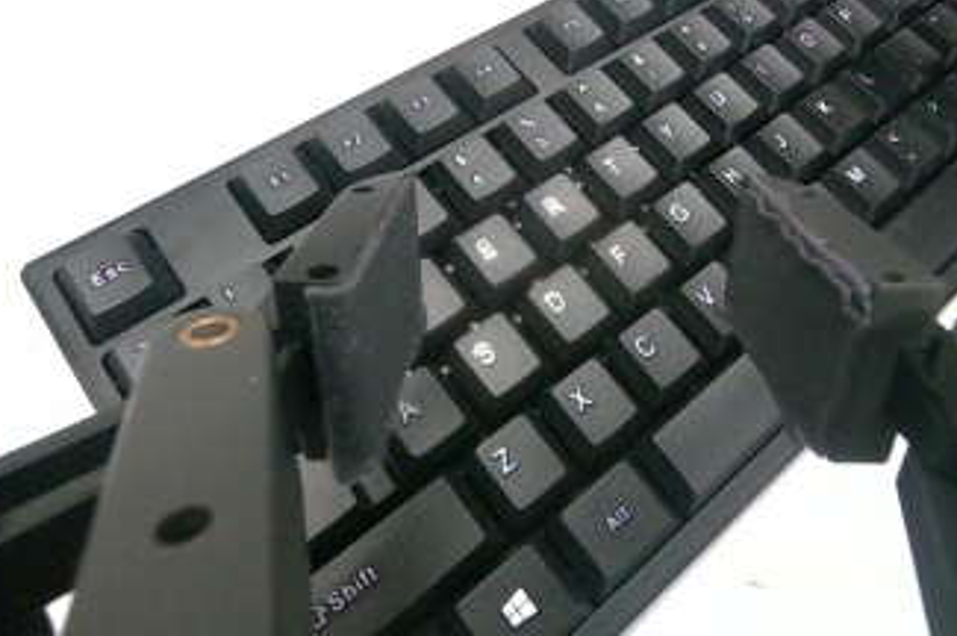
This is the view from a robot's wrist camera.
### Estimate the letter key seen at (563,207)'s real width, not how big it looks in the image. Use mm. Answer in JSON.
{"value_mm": 15}

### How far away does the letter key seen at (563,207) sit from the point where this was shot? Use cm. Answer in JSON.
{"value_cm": 14.4}

